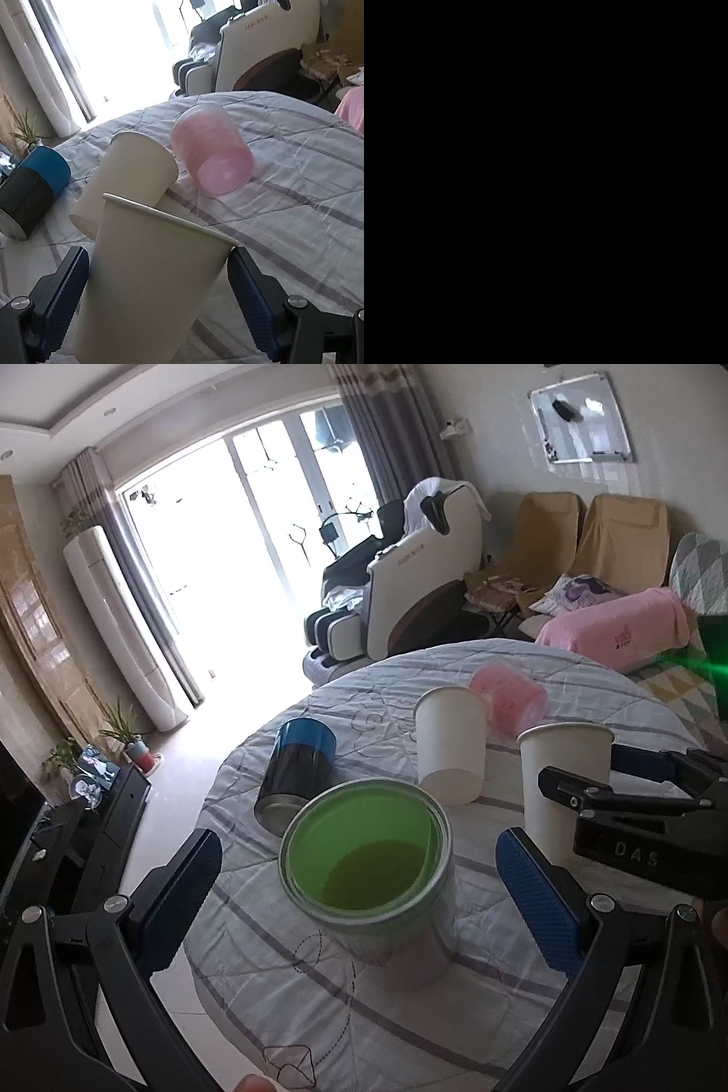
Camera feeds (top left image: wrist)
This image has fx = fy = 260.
the pink plastic cup seen at 213,154 real-world length ... 3.3 inches
grip width for the pink plastic cup seen at 213,154 ... 2.1 inches
sensor-to-black-and-blue tumbler seen at 31,192 distance ... 10.6 inches
